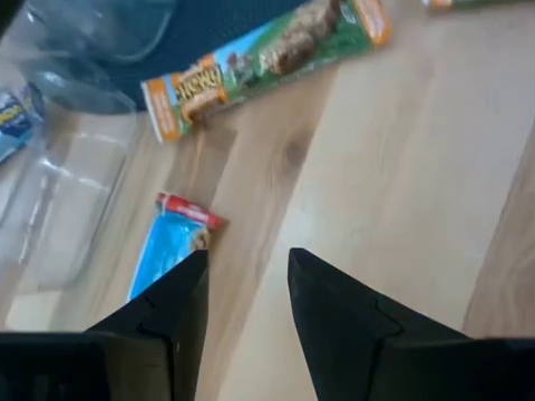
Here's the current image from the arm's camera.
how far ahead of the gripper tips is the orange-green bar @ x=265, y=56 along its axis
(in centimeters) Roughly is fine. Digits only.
11
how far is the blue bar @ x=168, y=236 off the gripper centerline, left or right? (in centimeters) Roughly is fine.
left by 4
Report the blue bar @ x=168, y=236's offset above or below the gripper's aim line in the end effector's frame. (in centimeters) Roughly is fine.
down by 3
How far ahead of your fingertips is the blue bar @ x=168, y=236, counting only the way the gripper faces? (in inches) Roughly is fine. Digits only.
3
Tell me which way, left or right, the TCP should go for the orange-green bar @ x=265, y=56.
right
